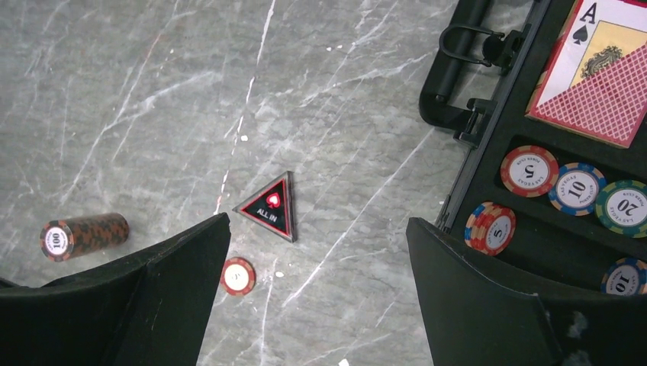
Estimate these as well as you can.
[request] After a 9 in push forward along its pointing axis, is the end effector still shy of the red card deck seen at 589,97?
[reply] no
[request] Operator question: is the red card deck seen at 589,97 to the gripper's left in this view?
[reply] no
[request] Would you say the red poker chip seen at 236,278 is left or right of the gripper?
[reply] left
[request] How far should I advance the hand so its fingertips are level with the red poker chip seen at 236,278?
[reply] 2.4 in
